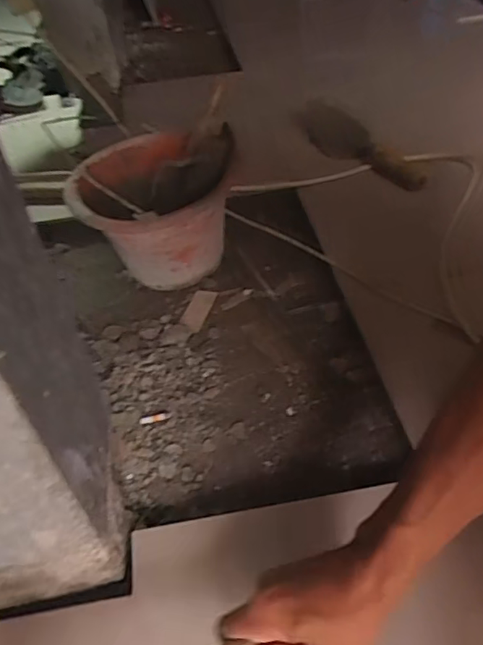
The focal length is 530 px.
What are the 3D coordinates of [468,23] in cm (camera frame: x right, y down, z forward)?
(59.3, -77.7, 139.6)

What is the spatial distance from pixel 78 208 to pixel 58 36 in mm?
541

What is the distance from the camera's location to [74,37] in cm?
106.2

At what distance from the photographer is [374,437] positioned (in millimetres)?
600

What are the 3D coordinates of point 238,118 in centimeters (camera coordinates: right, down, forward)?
(-0.6, -46.8, 123.2)

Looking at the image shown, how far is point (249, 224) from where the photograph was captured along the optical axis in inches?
33.91

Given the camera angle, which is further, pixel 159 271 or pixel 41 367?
pixel 159 271

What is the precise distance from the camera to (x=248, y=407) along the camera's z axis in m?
0.647

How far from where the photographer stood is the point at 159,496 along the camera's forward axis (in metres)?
0.571

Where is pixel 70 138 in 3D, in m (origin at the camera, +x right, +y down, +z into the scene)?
(-0.373, -0.400, 1.175)

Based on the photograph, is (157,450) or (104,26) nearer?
(157,450)

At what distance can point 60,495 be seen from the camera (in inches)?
12.74

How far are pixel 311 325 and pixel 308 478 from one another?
0.759ft

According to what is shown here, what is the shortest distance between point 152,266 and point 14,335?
511 mm

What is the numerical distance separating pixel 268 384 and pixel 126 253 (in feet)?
0.944

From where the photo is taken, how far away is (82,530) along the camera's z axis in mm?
356

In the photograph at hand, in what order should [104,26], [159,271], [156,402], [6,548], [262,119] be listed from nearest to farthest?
1. [6,548]
2. [156,402]
3. [159,271]
4. [104,26]
5. [262,119]

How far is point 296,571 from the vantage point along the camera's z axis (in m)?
0.393

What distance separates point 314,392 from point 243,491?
15.4 cm

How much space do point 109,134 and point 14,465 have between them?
0.999m

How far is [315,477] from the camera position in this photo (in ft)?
1.932

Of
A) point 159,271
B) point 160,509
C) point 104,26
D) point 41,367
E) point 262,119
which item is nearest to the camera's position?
point 41,367
